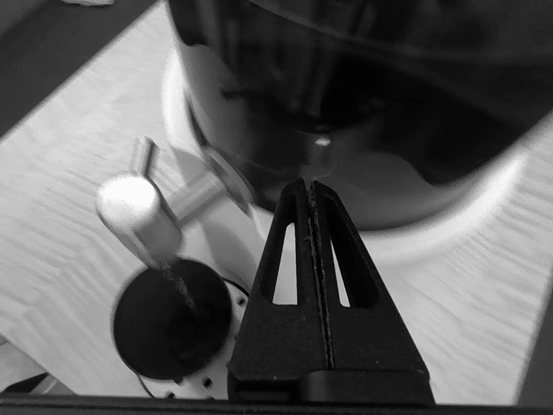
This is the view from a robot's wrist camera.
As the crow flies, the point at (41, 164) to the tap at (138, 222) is thirty-nine centimetres.
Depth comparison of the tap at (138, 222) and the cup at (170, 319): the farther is the cup.
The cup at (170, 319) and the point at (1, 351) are one hundred eleven centimetres apart.
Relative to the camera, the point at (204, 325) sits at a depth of twenty-three centimetres.
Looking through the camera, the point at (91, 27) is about ninety-six centimetres away.
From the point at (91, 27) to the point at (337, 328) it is one hundred twelve centimetres.
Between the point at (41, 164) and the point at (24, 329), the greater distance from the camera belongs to the point at (41, 164).
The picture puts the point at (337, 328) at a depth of eight centimetres.
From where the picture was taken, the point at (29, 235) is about forty-one centimetres away.
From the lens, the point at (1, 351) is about one hundred two centimetres away.
